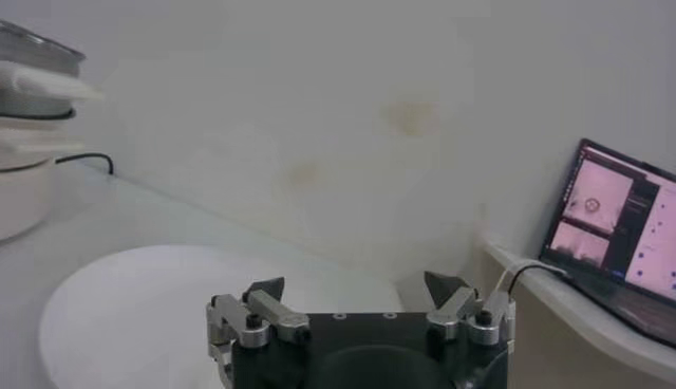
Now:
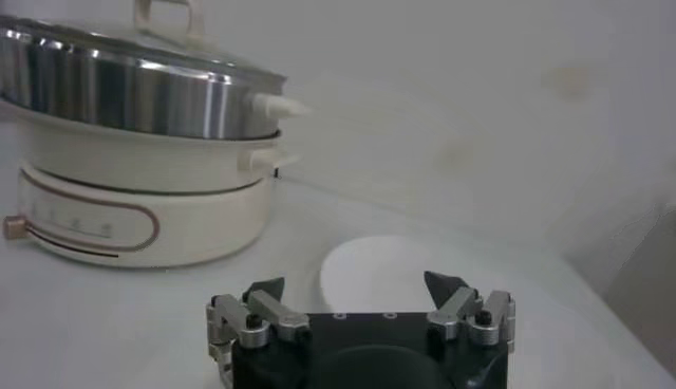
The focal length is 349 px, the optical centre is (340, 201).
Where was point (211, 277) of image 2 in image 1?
out of view
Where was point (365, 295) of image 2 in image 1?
[130, 307]
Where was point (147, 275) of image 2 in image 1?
out of view
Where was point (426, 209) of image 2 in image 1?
[269, 225]
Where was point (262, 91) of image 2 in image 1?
[17, 61]
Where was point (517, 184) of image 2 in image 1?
[356, 209]
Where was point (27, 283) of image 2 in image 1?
out of view
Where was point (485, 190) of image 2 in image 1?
[326, 212]
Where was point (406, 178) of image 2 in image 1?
[251, 191]
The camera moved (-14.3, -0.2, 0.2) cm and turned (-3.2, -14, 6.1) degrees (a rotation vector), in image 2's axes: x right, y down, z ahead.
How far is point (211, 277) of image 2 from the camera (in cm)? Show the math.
In image 1: out of view, so can't triangulate
Depth by eye ≈ 38.9 cm
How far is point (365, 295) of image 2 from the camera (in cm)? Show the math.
In image 1: (130, 307)
Lens distortion: small
With the camera's turn undone = (130, 307) rotated by (3.2, 14, -6.1) degrees = (245, 291)
Shift in x = 245 - 365 = -120 px
Pixels from centre = 245 - 340 = -95 px
Depth = (focal length × move right - pixels from centre × move ahead) / shift = (349 × (-14.3) - (-95) × 0.2) / (-120) = (-4990.7 - (-19)) / (-120) = -4971.7 / (-120) = 41.4 cm
